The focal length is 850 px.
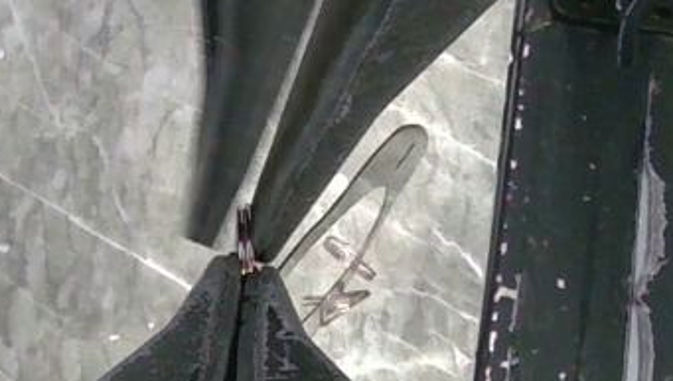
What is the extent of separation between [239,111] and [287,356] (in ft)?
0.13

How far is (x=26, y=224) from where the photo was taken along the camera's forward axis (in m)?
0.40

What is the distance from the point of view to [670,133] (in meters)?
0.41

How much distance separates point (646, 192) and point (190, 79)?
223 mm

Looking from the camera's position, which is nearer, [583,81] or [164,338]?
[164,338]

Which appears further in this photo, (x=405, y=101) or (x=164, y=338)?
(x=405, y=101)

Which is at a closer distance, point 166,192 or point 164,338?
point 164,338

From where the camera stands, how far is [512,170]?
1.337 feet

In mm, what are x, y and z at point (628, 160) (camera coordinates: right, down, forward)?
(137, -14, 409)

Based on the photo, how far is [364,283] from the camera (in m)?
0.39

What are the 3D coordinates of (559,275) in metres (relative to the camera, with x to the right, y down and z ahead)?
(0.101, 0.039, 0.396)

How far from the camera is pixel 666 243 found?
39.8 centimetres

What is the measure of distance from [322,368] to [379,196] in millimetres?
307

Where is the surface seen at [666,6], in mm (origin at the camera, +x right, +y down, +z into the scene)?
(160, -90, 424)

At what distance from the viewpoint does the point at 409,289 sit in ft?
1.29

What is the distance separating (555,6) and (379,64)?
0.33 metres

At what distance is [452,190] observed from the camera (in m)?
0.41

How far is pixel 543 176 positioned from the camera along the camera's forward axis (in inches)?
16.03

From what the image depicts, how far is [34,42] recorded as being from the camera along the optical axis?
0.42m

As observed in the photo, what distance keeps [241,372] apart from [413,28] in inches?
2.05

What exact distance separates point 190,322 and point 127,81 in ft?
1.06
